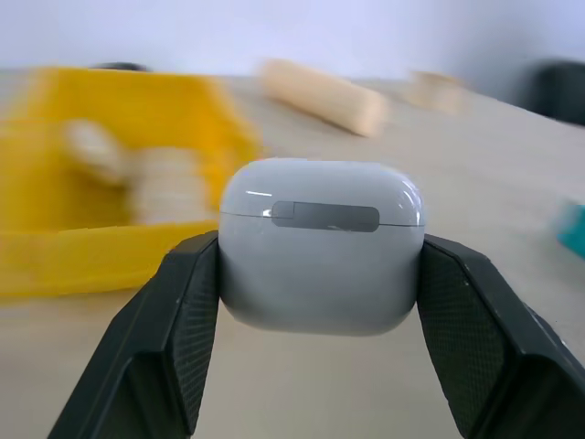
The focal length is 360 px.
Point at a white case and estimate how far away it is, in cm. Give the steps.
Location: (322, 245)
Opposite edges: (218, 241), (419, 252)
Apparent size = √((419 − 218)² + (252 − 241)²) = 201 px
Actual size ≈ 4.9 cm
Distance = focal length × actual size / apparent size = 360 × 4.9 / 201 = 8.8 cm
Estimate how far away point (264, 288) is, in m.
0.088
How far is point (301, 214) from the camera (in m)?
0.085
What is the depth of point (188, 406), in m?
0.065
